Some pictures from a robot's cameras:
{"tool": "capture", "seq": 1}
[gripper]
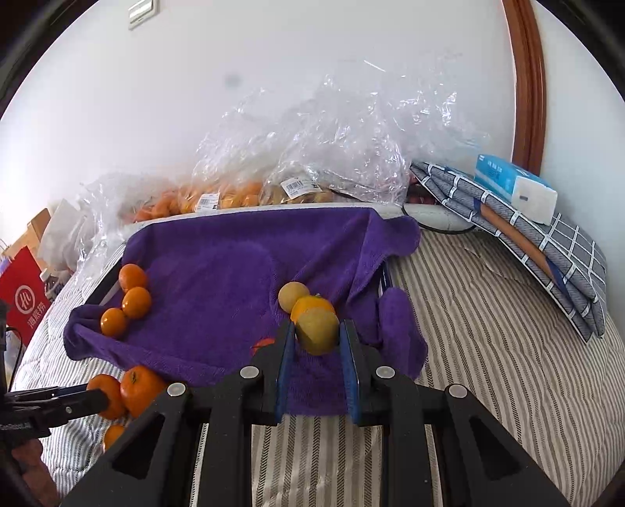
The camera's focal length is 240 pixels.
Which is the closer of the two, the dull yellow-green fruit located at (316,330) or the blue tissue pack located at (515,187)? From the camera's viewpoint, the closer of the dull yellow-green fruit located at (316,330) and the blue tissue pack located at (515,187) is the dull yellow-green fruit.
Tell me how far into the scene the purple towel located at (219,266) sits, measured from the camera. The distance between the camera and the purple towel located at (219,266) comes out to 258 mm.
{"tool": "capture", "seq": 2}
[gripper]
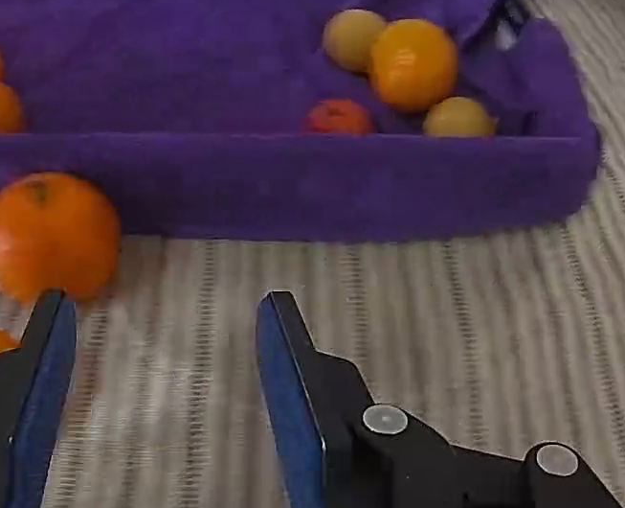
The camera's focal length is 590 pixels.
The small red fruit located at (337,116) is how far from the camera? Along the camera's viewing axis, the small red fruit located at (337,116) is 201 mm out.
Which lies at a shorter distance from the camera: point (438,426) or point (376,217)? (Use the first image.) Comparing point (438,426) and point (376,217), the smaller distance from the camera belongs to point (438,426).
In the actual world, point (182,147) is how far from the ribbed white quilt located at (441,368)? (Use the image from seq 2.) The direct distance between point (182,147) and the ribbed white quilt located at (441,368) works out to 102 mm.
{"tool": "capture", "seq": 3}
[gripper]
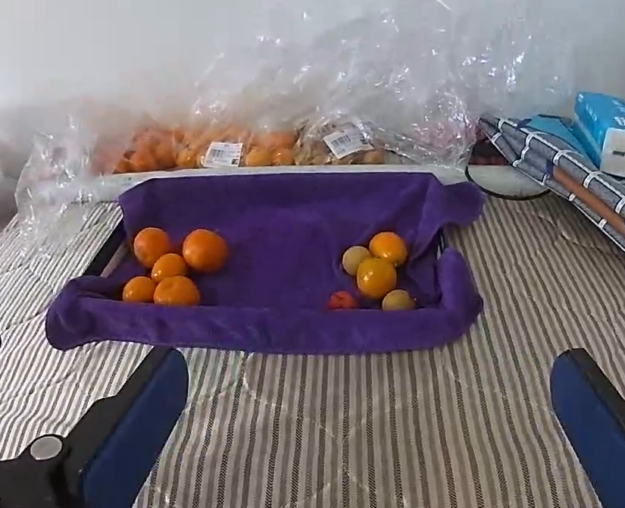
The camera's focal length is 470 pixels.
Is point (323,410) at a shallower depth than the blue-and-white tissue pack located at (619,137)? yes
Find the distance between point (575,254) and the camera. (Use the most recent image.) The range from the camera to point (575,254) is 404 mm.
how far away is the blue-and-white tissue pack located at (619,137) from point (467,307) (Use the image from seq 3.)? The distance separating point (467,307) and the blue-and-white tissue pack located at (619,137) is roughly 277 mm.
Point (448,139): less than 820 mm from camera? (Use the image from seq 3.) yes
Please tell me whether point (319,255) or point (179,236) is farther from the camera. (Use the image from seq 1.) Given point (319,255) and point (179,236), the farther one from the lens is point (179,236).
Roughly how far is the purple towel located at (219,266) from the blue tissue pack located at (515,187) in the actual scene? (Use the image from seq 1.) Going straight from the purple towel located at (219,266) to the blue tissue pack located at (515,187) covers 384 mm.
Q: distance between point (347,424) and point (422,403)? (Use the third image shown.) The vector from point (347,424) to point (422,403) has a length of 54 mm.
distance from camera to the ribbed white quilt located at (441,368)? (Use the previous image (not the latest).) The ribbed white quilt located at (441,368) lies at roughly 171 mm from the camera.
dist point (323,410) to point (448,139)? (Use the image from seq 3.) The estimated distance from point (448,139) to point (323,410) is 321 mm.
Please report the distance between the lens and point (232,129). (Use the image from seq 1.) Along the camera's viewing axis, point (232,129) is 361 mm out.
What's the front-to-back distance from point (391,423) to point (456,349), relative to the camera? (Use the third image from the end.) Depth-wise, point (456,349) exceeds point (391,423) by 103 mm.
